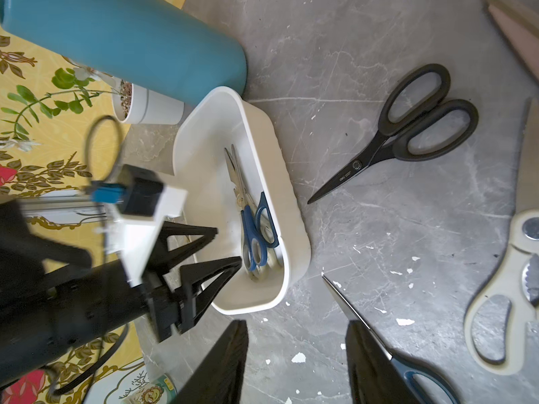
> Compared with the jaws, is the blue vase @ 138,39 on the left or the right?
left
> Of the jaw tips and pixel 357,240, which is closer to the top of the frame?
pixel 357,240
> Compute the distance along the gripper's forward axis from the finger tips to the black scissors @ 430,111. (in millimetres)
148 mm
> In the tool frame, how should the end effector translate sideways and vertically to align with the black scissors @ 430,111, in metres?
0.120 m right, then 0.066 m up
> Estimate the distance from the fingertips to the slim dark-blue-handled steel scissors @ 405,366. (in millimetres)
194 mm
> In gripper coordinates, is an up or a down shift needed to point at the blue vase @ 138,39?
up
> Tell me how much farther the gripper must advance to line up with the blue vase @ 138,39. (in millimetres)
193 mm
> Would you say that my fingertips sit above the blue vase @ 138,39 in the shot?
no
